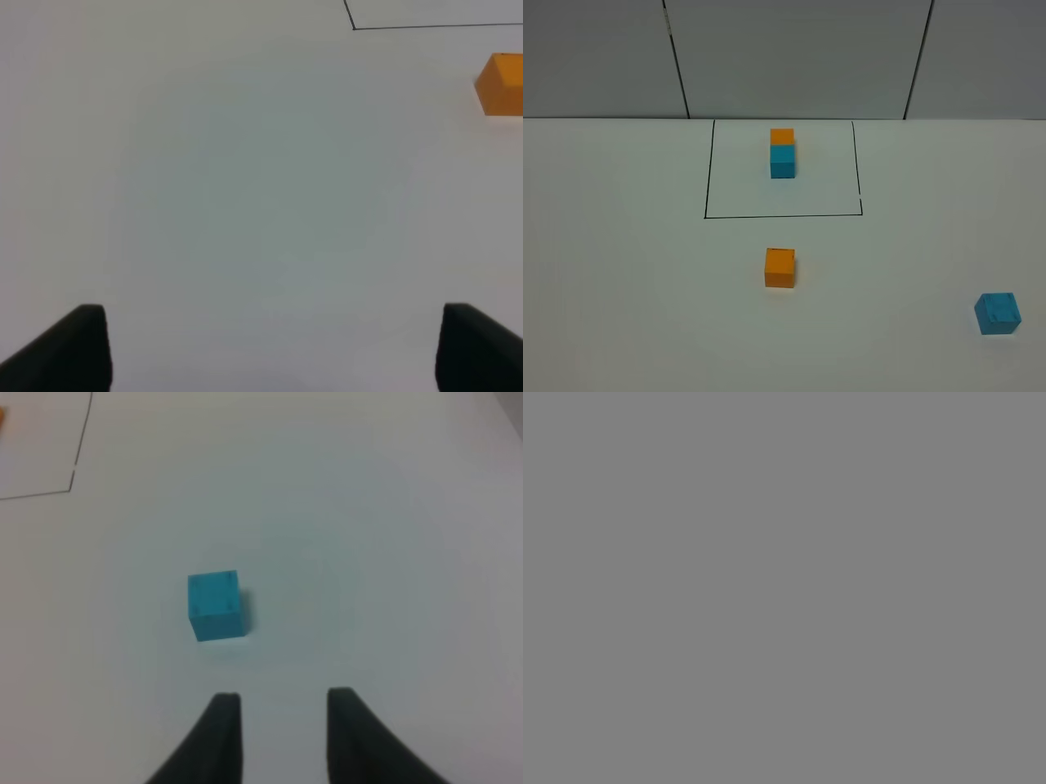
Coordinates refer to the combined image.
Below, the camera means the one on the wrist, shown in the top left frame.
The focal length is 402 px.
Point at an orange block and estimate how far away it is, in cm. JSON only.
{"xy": [503, 85], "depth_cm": 38.6}
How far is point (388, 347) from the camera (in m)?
0.295
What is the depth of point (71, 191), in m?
0.347
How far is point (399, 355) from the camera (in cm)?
29.3
